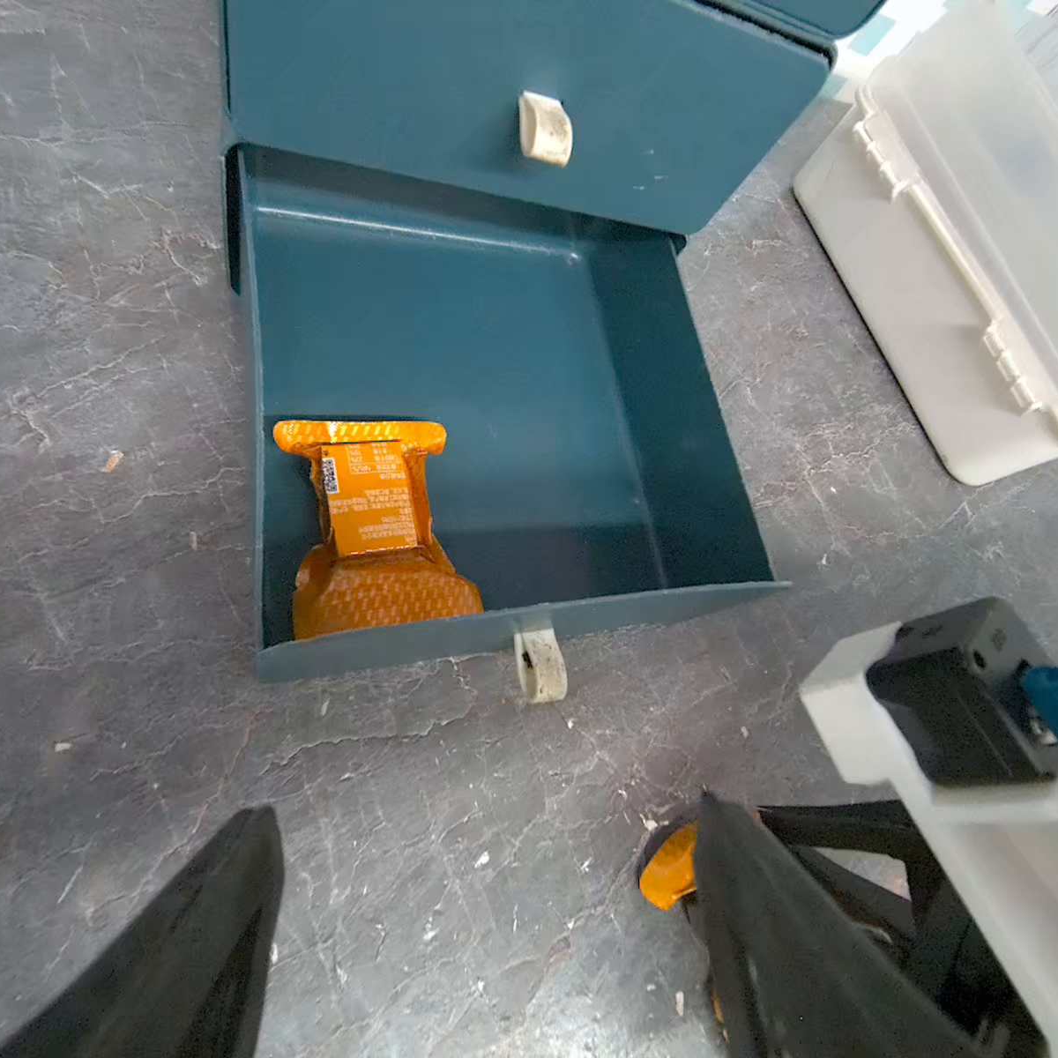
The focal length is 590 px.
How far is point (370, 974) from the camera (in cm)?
18.5
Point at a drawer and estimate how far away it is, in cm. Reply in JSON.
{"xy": [385, 85], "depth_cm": 17.4}
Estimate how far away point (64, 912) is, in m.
0.166
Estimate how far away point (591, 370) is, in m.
0.307
